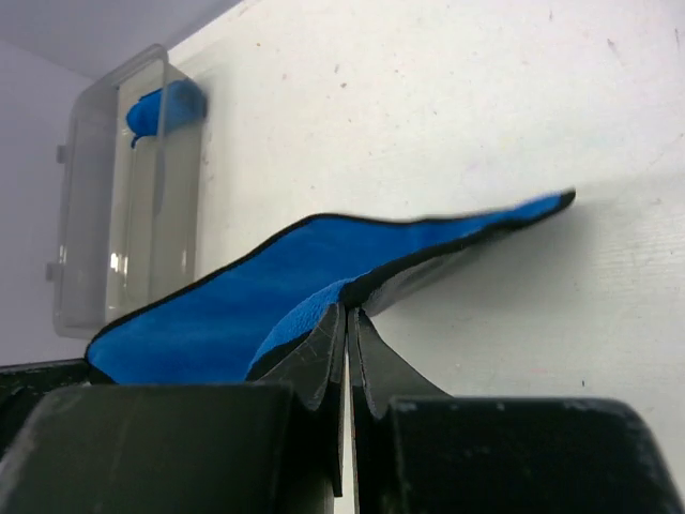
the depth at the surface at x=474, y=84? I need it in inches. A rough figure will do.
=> 16 in
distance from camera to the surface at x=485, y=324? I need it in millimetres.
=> 369 mm
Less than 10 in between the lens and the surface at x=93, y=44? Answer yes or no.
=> no
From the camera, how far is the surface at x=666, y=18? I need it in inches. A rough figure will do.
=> 12 in
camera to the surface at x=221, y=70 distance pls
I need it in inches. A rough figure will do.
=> 25 in
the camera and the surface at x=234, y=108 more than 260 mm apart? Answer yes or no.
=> yes
